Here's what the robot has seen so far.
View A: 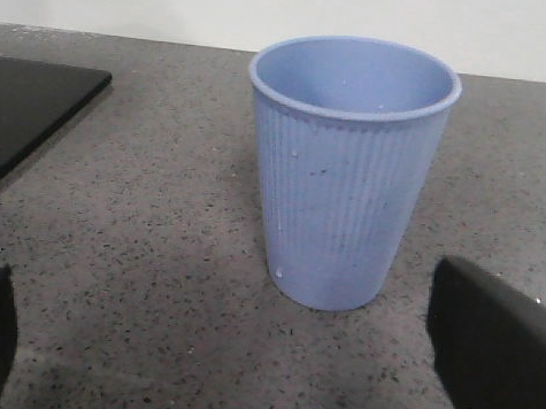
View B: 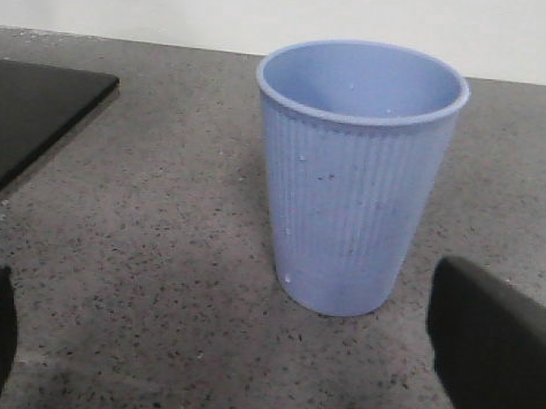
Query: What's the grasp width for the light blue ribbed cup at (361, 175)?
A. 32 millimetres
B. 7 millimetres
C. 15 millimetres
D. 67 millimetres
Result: D
